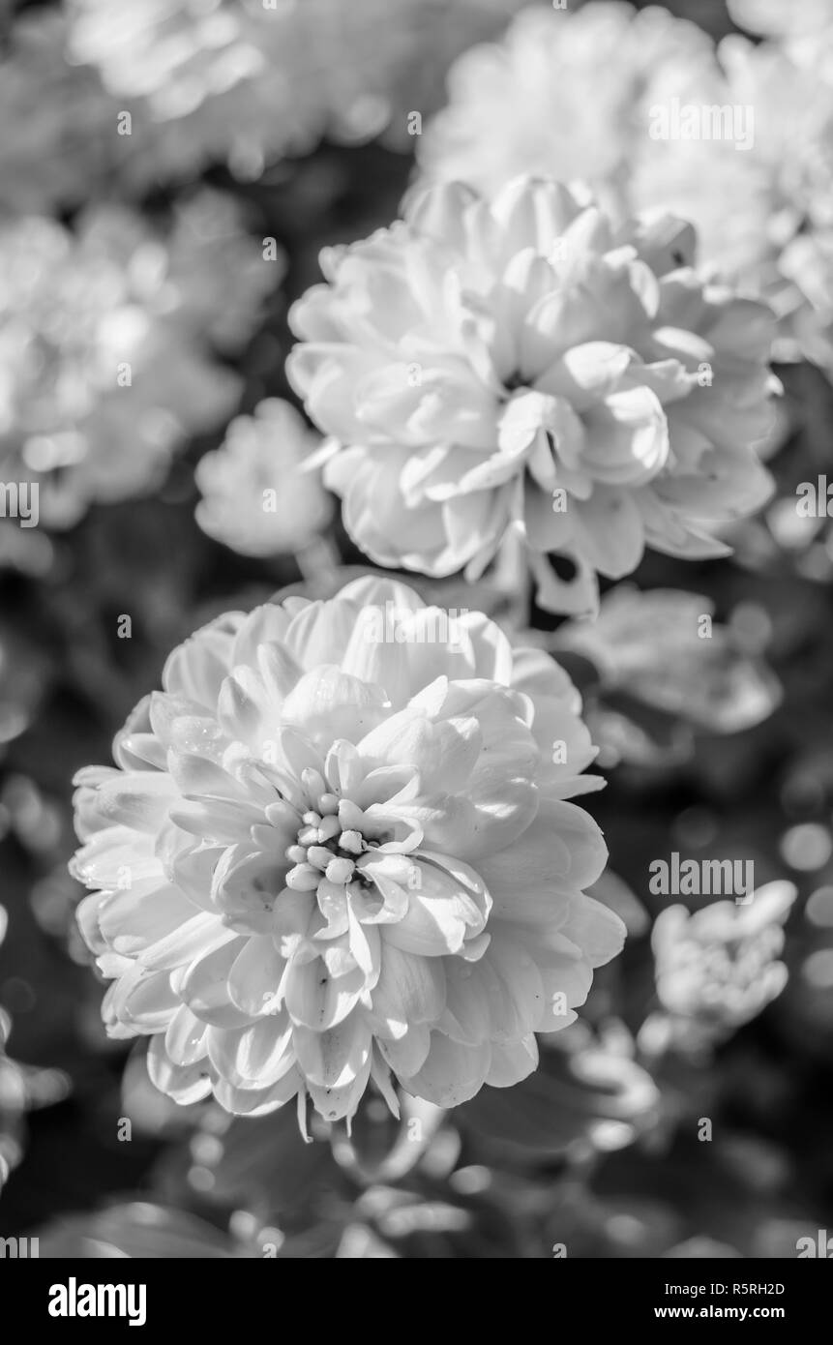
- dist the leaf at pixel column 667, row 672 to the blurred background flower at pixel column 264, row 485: 8 cm
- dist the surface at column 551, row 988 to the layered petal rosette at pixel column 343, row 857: 3 cm
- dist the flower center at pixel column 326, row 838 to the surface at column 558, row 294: 8 cm
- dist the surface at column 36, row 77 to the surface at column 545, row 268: 17 cm
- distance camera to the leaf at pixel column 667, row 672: 32 cm
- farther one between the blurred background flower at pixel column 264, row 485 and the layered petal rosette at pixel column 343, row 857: The blurred background flower
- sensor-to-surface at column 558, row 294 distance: 25 cm
